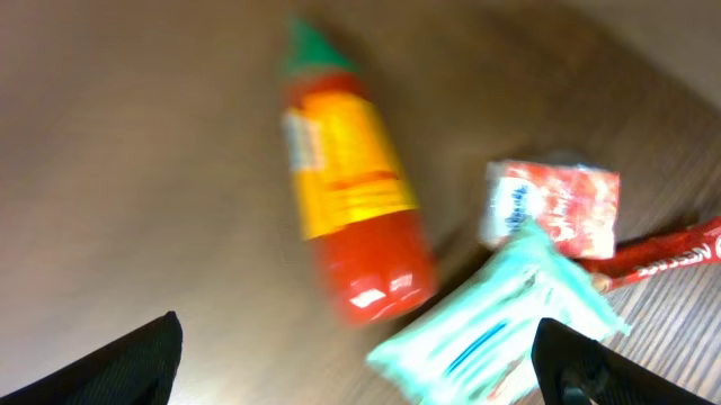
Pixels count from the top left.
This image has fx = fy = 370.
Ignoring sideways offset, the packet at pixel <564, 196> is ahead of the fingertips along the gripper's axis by 13 centimetres.
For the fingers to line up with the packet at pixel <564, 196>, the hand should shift 13 centimetres right.
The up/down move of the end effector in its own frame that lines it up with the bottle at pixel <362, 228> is 2 centimetres down.
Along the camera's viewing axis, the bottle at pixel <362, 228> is 19 centimetres out.
